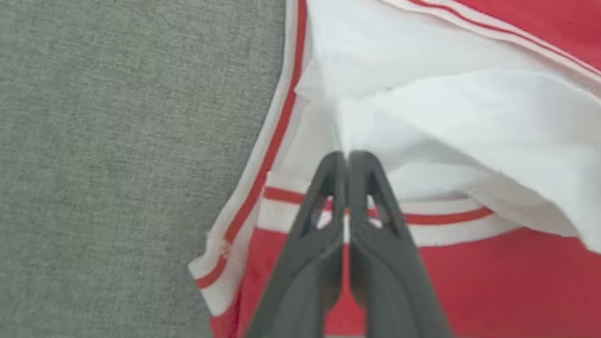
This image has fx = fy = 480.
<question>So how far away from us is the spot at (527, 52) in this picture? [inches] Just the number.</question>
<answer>7.3</answer>
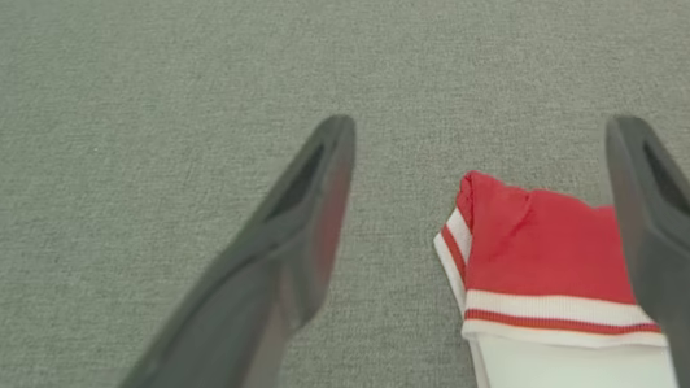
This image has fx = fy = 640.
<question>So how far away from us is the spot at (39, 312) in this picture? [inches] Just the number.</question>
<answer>10.2</answer>
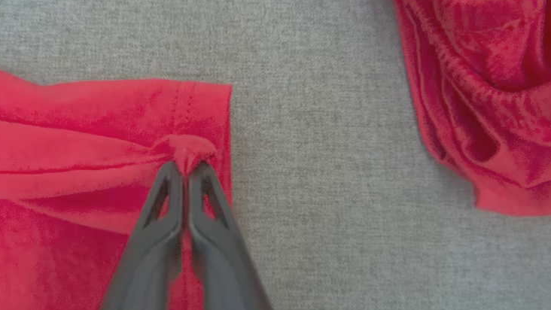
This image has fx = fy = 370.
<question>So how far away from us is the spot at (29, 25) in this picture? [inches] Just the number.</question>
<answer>5.0</answer>
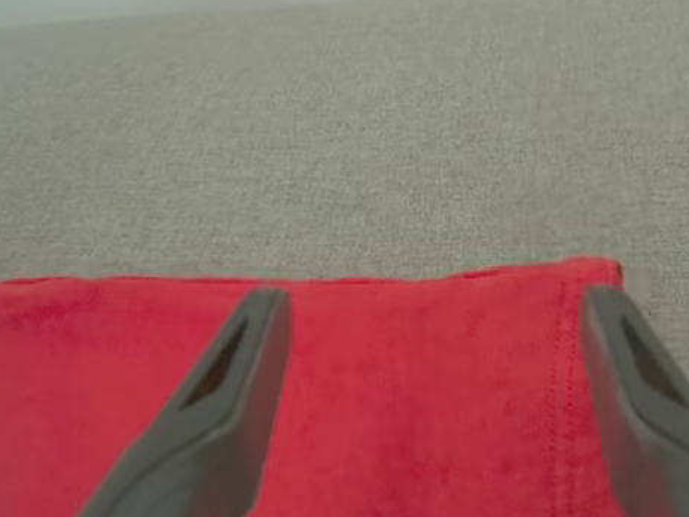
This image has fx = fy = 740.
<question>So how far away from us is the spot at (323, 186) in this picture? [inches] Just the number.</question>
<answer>10.9</answer>
